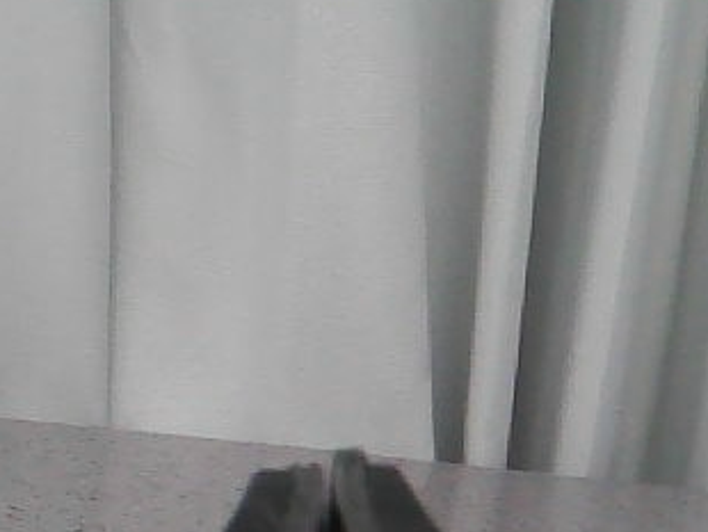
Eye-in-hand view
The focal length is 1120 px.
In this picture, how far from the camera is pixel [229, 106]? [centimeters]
approx. 63.0 cm
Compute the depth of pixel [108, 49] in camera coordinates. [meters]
approx. 0.609 m
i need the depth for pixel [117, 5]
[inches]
approx. 24.3 in
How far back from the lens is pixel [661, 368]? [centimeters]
approx. 69.9 cm
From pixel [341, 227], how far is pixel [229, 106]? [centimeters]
approx. 9.3 cm
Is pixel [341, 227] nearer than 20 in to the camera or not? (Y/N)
N
